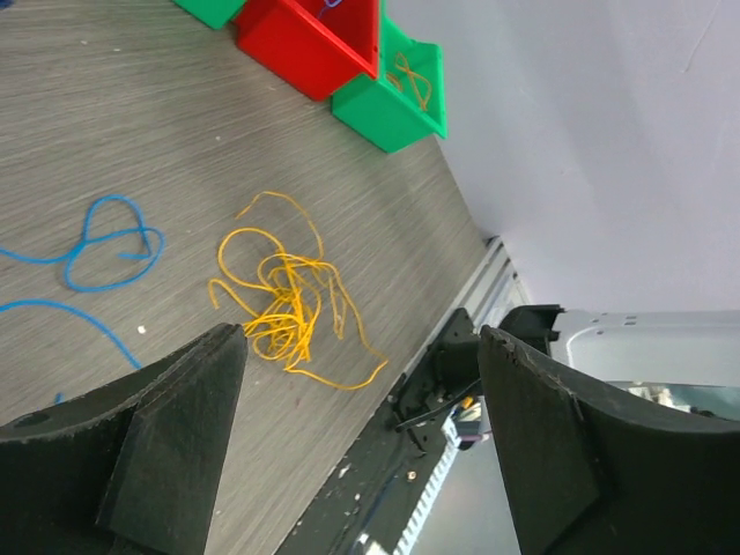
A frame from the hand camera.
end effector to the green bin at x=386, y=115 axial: 373 mm
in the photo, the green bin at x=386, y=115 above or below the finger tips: above
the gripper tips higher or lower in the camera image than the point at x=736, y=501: higher
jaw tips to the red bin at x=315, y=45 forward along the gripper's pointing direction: 342 mm
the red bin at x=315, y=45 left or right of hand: left
